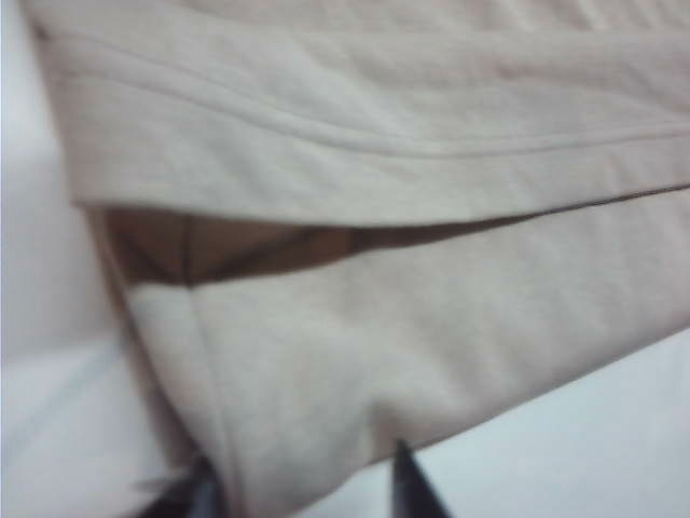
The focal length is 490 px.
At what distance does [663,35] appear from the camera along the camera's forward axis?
197mm

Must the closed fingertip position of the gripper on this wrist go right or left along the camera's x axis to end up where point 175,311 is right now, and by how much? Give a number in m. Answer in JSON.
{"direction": "left", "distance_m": 0.032}

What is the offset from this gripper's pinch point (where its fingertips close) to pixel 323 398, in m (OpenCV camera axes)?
(0.002, -0.003, 0.030)

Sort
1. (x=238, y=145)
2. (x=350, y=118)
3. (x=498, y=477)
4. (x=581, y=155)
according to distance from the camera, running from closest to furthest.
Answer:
(x=238, y=145)
(x=350, y=118)
(x=498, y=477)
(x=581, y=155)

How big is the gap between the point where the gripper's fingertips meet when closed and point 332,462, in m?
0.03

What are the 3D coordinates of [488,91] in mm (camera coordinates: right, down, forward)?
(43, -54, 156)

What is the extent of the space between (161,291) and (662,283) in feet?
0.57

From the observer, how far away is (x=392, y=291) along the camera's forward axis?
0.450 feet

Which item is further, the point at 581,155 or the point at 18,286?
the point at 581,155

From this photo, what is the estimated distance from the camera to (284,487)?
0.12 m

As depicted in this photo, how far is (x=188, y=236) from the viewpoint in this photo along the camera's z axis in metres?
0.11

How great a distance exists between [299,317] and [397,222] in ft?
0.12

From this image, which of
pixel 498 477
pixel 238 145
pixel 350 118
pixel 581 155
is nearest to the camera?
pixel 238 145

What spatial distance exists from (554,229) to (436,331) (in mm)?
57

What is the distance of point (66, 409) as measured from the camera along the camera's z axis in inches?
4.18

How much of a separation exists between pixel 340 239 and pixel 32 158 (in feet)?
0.24

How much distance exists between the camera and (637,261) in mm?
177

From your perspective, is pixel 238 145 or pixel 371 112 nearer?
pixel 238 145

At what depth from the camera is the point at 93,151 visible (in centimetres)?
7.8

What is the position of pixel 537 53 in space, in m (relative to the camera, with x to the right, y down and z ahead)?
(0.062, -0.070, 0.167)

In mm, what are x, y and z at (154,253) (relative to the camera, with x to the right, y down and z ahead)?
(-45, -2, 112)

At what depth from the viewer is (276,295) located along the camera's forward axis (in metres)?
0.12

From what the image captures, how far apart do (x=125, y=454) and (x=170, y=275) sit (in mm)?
41

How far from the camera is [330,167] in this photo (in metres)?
0.12

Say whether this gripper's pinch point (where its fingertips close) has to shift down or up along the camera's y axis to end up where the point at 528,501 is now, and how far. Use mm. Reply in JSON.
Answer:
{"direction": "down", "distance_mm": 35}

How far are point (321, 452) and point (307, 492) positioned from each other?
0.034 ft

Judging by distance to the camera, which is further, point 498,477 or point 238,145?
point 498,477
